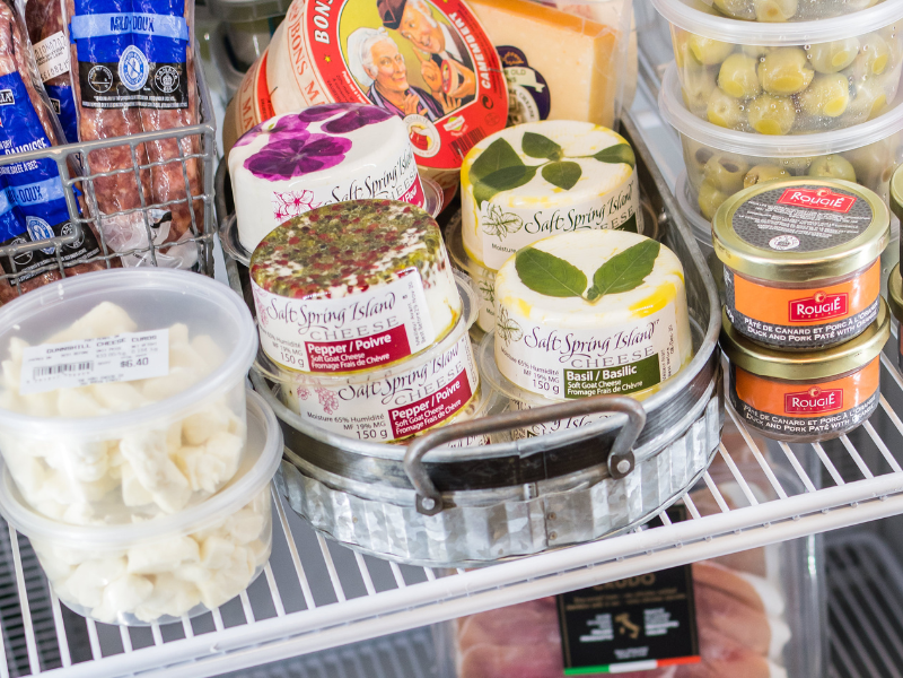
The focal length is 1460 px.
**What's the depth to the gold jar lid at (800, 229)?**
60.8 centimeters.

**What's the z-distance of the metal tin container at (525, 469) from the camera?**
57.8 centimeters.

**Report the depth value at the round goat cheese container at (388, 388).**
59.8 centimeters.

